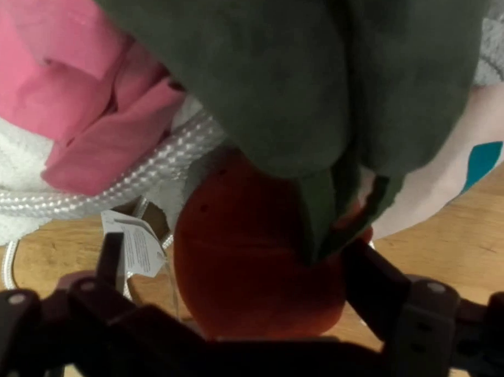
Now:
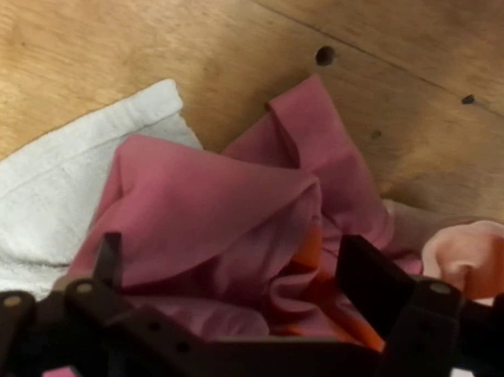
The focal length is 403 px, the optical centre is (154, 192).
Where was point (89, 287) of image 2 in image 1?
on the gripper
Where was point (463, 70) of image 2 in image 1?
out of view
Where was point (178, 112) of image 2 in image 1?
out of view
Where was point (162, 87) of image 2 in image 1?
out of view
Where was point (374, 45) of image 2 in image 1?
out of view
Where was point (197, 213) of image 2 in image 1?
out of view
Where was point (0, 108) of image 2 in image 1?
out of view
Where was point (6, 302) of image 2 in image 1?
on the gripper
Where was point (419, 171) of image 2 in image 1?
out of view
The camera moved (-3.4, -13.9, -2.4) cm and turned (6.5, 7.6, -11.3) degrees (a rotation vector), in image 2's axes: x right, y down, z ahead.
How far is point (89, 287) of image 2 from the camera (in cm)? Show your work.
In image 1: it moves with the camera, so can't triangulate
Depth ≈ 11.5 cm
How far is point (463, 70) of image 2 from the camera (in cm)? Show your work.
In image 1: out of view, so can't triangulate
Depth ≈ 20.0 cm
